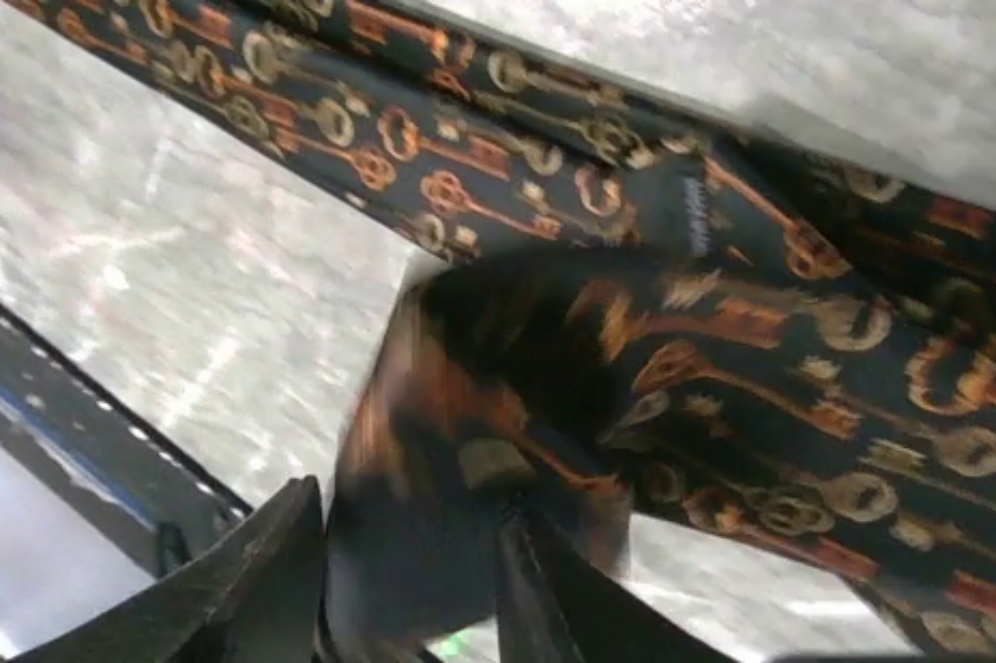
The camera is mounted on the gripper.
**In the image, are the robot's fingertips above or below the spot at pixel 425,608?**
Above

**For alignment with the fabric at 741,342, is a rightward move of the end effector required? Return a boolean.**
True

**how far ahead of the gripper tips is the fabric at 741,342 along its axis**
3.2 centimeters

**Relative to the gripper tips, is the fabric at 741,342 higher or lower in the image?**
Higher

